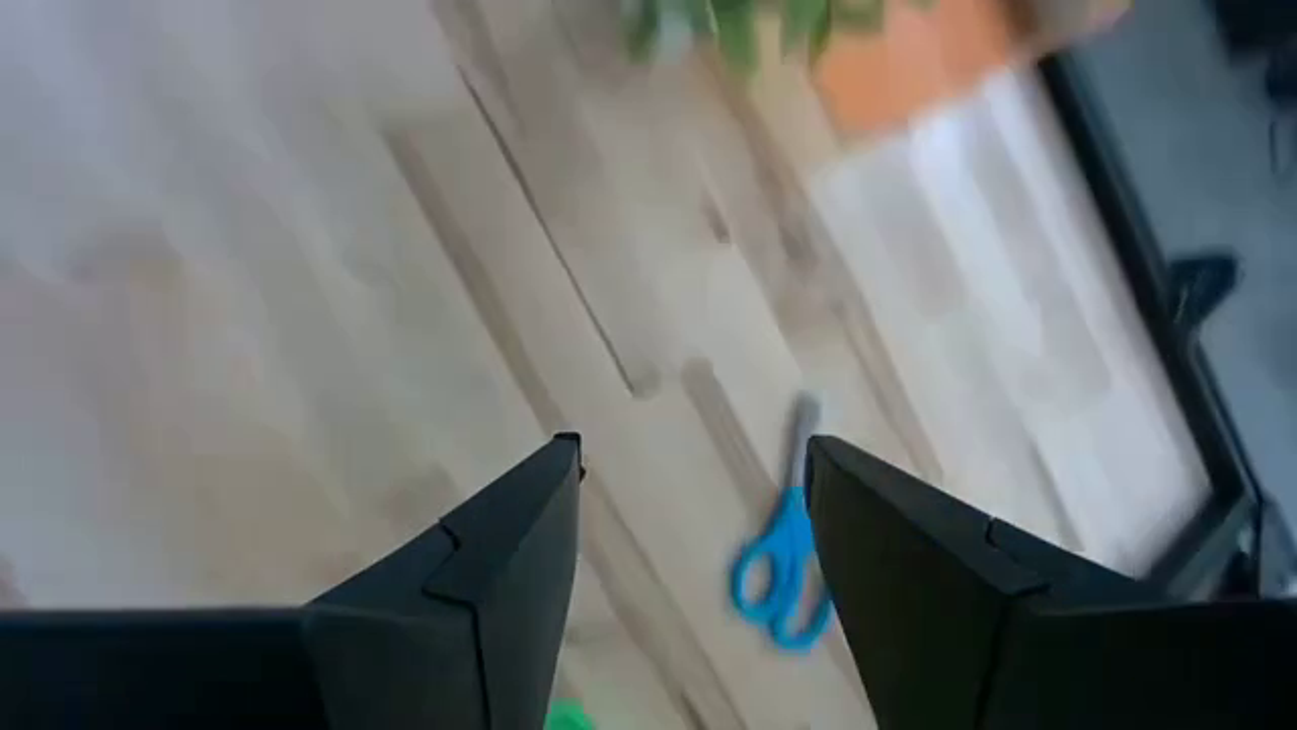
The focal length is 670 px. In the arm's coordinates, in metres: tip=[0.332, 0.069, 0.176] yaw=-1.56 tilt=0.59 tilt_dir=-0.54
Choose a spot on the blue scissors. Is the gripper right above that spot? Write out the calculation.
Blue scissors: pixel (785, 546)
Going straight down, the gripper lands at: (526, 459)
Error right in the picture ≈ 0.128 m
Error up in the picture ≈ -0.041 m
Picture right, in the arm's axes = (cos(yaw), sin(yaw)) = (cos(-1.56), sin(-1.56)) = (0.011, -1.000)
Picture up, in the arm's axes = (-sin(yaw), cos(yaw)) = (1.000, 0.011)
Move = error right * picture right + error up * picture up = 0.128 * (0.011, -1.000) + (-0.041) * (1.000, 0.011) = (-0.040, -0.128) m
Goal = tip + move = (0.332, 0.069) + (-0.040, -0.128) = (0.292, -0.059) m
Length of the move = sqrt((-0.040)^2 + (-0.128)^2) = 0.134 m
Lined up (within 0.02 m)? 0.134 >= 0.02, so no
